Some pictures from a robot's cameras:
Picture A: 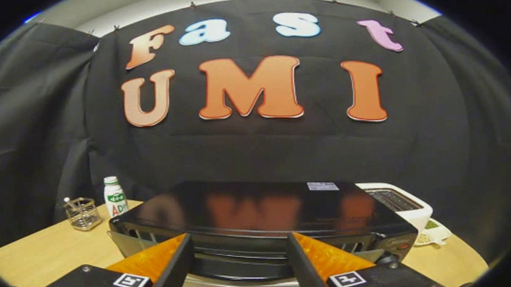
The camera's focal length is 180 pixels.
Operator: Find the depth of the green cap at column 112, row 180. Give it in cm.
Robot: Roughly 36.6 centimetres.
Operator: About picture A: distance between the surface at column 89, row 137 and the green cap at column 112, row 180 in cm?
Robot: Roughly 52.3 centimetres.
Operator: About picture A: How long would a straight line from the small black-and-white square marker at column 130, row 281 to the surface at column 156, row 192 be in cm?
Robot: Roughly 90.5 centimetres.
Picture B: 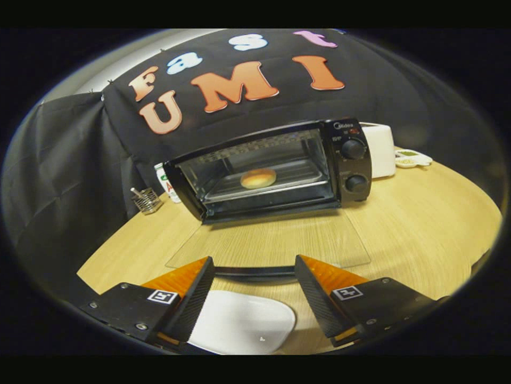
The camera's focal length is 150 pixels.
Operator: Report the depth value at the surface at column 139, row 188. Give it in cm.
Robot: Roughly 78.6 centimetres.
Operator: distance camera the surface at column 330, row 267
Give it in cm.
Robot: Roughly 10.3 centimetres.
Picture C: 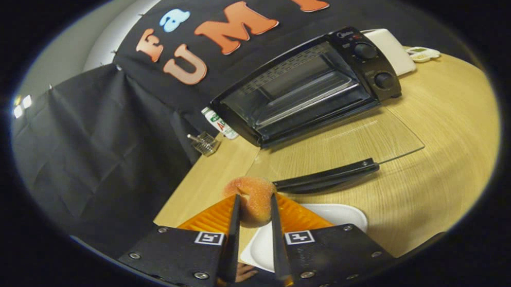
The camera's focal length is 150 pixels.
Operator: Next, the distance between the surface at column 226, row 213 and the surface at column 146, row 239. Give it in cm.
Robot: Roughly 6.7 centimetres.
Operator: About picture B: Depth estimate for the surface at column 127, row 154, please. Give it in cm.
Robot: Roughly 68.6 centimetres.
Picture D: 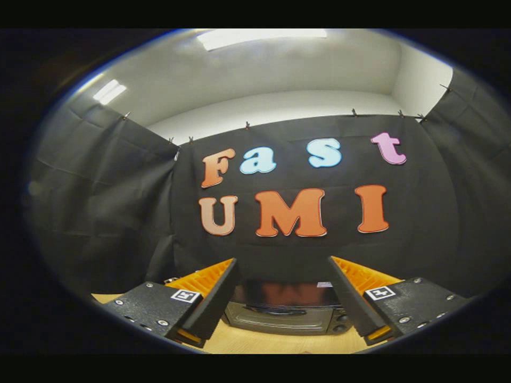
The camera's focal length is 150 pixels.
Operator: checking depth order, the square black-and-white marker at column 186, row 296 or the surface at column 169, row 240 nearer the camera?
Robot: The square black-and-white marker at column 186, row 296.
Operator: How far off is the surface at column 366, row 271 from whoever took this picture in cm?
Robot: Roughly 8.0 centimetres.
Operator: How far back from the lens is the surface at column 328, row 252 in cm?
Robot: Roughly 68.1 centimetres.
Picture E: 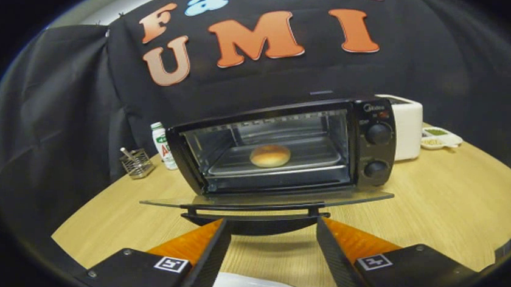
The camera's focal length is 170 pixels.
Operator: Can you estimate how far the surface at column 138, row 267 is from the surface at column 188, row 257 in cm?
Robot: Roughly 3.6 centimetres.
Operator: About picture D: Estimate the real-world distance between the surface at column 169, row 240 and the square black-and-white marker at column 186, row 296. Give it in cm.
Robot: Roughly 106.1 centimetres.
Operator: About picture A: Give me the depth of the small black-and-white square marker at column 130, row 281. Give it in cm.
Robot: Roughly 4.7 centimetres.
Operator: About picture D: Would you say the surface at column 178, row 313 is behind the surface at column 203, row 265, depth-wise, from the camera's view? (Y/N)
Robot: N.
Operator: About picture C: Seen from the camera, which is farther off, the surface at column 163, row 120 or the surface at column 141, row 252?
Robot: The surface at column 163, row 120.
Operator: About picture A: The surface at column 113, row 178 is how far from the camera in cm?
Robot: Roughly 37.2 centimetres.
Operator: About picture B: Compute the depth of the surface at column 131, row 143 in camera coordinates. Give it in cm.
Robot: Roughly 68.7 centimetres.
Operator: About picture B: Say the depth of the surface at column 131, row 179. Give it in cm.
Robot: Roughly 72.6 centimetres.
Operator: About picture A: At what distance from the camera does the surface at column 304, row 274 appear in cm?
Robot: Roughly 8.9 centimetres.
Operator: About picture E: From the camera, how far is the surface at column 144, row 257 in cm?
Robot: Roughly 6.3 centimetres.
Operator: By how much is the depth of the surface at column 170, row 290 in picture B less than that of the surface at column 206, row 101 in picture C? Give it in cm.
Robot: 87.9 centimetres.
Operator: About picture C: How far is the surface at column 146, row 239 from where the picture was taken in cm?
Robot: Roughly 4.8 centimetres.
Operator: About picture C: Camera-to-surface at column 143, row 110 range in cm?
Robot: Roughly 79.7 centimetres.
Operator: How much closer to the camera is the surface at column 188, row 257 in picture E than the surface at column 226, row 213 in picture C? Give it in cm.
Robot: 2.1 centimetres.
